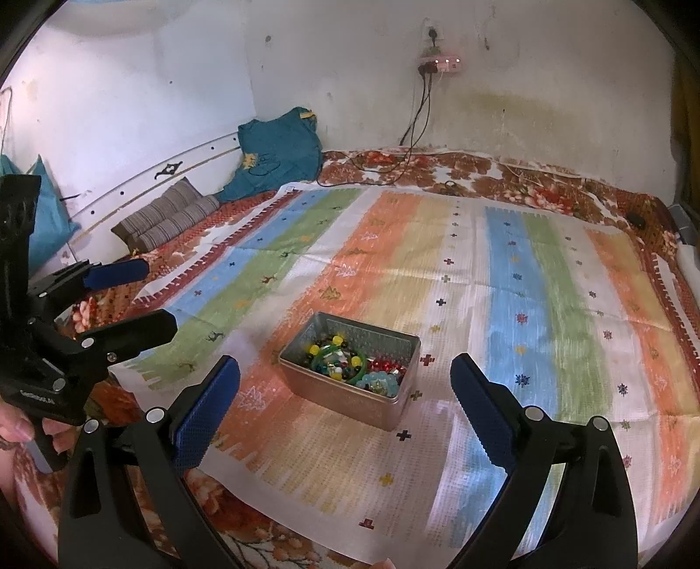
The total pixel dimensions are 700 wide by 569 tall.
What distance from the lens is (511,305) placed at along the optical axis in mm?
390

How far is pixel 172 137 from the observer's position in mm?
837

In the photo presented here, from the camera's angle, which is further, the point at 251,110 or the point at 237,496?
the point at 251,110

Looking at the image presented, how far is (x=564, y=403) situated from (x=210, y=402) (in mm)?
385

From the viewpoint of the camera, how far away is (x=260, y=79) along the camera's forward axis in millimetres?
1063

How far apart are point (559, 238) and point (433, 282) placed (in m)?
0.424

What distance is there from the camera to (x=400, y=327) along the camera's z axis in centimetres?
39.4

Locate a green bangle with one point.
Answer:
(350, 365)

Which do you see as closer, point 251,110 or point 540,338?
point 540,338

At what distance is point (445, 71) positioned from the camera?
2.271 ft

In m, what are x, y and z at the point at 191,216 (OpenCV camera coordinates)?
(-0.562, -0.249, 0.815)

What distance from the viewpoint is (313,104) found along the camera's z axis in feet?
3.493

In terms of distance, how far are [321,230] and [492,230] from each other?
1.391 feet

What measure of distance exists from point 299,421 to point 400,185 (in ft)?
2.594

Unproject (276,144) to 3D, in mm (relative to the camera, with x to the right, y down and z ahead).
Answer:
(-334, -644, 1072)

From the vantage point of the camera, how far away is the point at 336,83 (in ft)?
3.132

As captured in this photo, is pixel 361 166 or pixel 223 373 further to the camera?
pixel 361 166

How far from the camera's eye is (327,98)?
1020 mm
